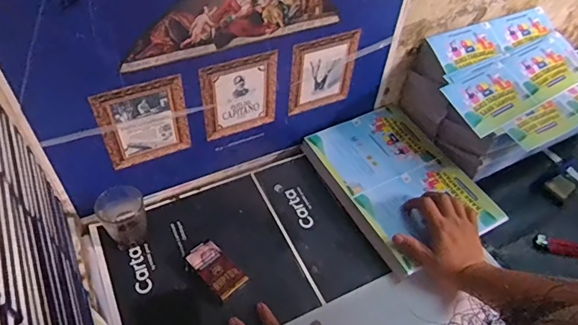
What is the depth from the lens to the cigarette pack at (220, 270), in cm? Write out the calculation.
Edge pixels: (194, 247), (236, 290)
Real span across the line of sight ≈ 9.3 cm
Span in pixels = sqrt((236 - 194)^2 + (290 - 247)^2) = 60 px
Focal length ≈ 440 px
Depth = focal length * real span / span in pixels = 440 * 9.3 / 60 = 68.2 cm
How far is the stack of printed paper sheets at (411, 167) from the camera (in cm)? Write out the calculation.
Edge pixels: (310, 134), (414, 273)
Real span across the line of sight ≈ 30.2 cm
Span in pixels = sqrt((414 - 310)^2 + (273 - 134)^2) = 174 px
Depth = focal length * real span / span in pixels = 440 * 30.2 / 174 = 76.4 cm
